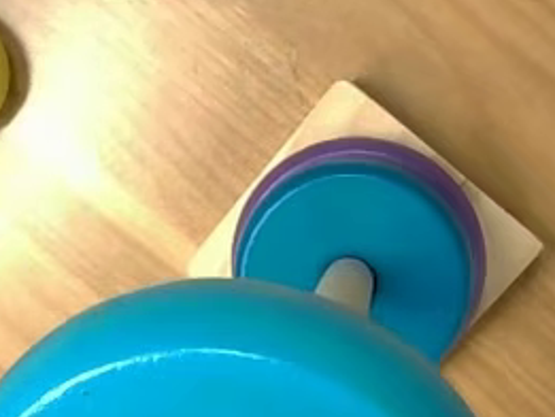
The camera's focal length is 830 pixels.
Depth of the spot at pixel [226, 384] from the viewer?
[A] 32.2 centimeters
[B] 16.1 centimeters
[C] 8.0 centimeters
C
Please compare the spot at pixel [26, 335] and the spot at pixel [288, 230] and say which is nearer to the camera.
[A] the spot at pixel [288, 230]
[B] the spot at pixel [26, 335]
A
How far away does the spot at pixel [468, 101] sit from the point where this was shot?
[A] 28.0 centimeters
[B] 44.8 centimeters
A
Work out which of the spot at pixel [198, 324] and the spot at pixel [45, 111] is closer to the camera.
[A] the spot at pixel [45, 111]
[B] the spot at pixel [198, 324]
B
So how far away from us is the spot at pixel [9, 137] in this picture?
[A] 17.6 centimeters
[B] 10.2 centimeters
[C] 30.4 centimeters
C
